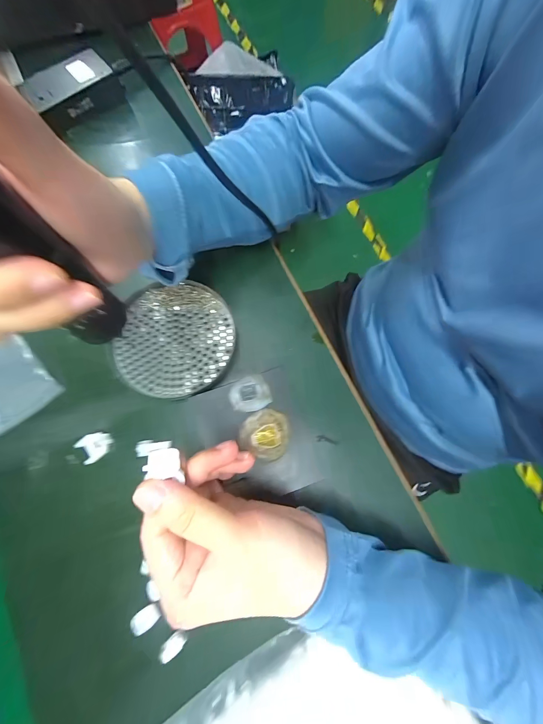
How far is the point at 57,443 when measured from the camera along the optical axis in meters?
0.25

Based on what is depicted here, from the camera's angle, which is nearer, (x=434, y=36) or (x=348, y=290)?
(x=434, y=36)

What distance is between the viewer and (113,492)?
24.2 cm

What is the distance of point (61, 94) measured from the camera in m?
0.32

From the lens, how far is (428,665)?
15.9cm

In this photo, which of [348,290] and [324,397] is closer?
[324,397]

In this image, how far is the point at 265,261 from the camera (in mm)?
307

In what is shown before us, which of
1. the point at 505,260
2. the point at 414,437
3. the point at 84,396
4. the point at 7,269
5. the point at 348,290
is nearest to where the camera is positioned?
the point at 7,269

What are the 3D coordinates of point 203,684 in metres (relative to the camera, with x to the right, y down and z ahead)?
(-0.051, 0.240, 0.208)

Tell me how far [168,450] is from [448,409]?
0.32m

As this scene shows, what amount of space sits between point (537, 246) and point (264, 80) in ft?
3.63

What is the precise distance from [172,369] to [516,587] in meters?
0.33

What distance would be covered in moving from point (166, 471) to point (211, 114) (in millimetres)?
1232

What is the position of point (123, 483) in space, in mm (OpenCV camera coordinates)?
(-129, 105, 244)

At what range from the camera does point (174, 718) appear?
0.20 metres

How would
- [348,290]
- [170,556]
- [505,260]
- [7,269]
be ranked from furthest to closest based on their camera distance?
1. [348,290]
2. [505,260]
3. [170,556]
4. [7,269]

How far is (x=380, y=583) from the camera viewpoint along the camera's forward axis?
0.558 ft

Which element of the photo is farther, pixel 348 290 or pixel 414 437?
pixel 348 290

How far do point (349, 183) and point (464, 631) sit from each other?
357 mm

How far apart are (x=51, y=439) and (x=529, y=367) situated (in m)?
0.41

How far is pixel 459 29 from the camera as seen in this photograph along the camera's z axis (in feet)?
0.56

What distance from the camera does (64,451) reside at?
0.25 metres

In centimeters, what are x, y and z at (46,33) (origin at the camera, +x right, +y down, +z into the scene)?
(-29.5, -43.0, 36.7)
